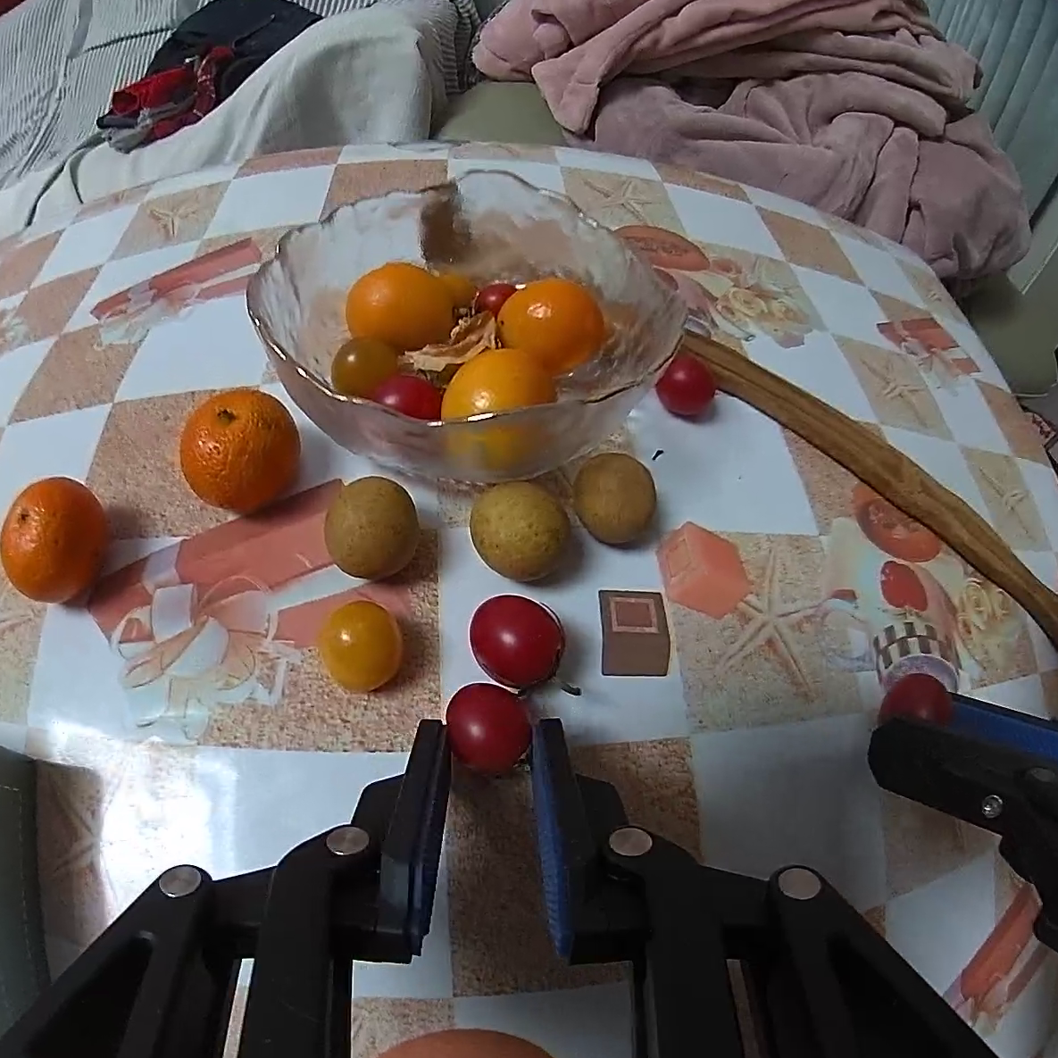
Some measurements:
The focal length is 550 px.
Query: Any idea how wide the yellow cherry tomato at (359, 643) is? I need it in cm. Round it.
Result: 2
Query: The red cherry tomato at (920, 699) is how far from the camera? I need it in cm. Round it.
Result: 10
Query: What's the range from the camera to the yellow cherry tomato at (359, 643)? I need it in cm. Round it.
Result: 13
